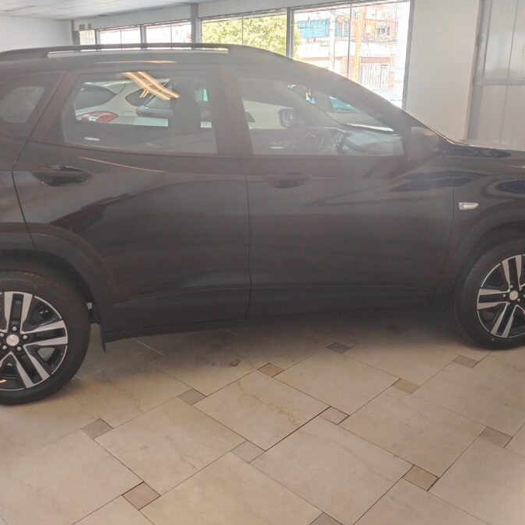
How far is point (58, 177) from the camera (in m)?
2.29
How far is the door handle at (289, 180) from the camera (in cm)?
252.2
